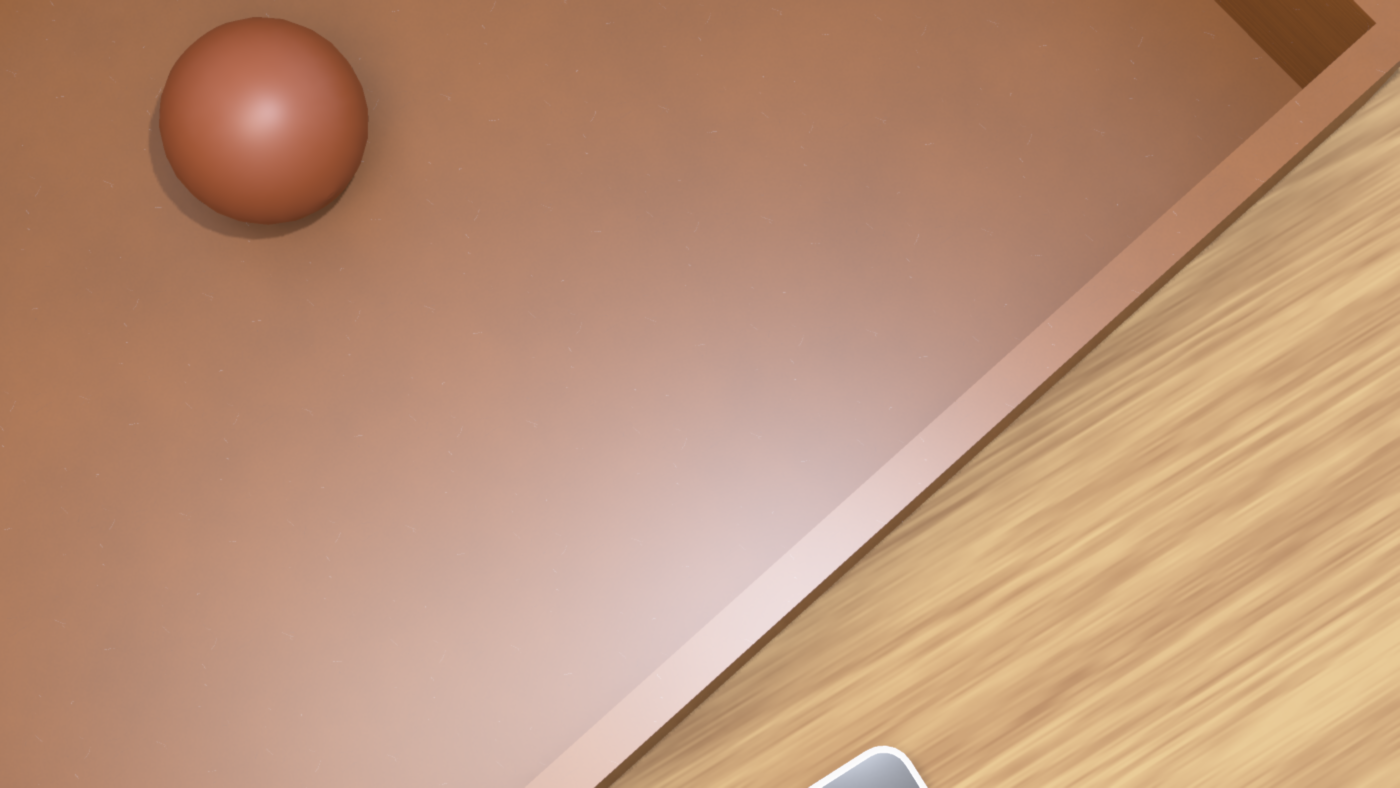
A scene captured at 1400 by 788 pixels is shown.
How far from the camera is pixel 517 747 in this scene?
0.71 meters

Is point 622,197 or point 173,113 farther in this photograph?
point 622,197

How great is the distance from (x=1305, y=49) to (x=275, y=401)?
0.36 meters

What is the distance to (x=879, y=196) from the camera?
746mm

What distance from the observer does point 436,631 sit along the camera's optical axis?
71.7cm

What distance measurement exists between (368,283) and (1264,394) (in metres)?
0.30

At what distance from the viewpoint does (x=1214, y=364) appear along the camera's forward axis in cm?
73.8

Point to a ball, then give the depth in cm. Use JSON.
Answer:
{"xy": [263, 120], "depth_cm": 68.3}

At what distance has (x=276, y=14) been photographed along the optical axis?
75.7 centimetres

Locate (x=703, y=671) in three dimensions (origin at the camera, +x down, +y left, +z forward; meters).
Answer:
(0.081, -0.001, 0.643)

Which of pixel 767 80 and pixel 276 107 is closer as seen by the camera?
pixel 276 107

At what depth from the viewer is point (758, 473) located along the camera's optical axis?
0.73m

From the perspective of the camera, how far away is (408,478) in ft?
2.38

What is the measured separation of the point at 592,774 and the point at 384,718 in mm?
103

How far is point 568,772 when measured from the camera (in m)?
0.64

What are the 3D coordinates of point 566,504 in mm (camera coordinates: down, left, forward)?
(36, 44, 725)

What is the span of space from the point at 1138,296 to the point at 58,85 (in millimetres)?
370
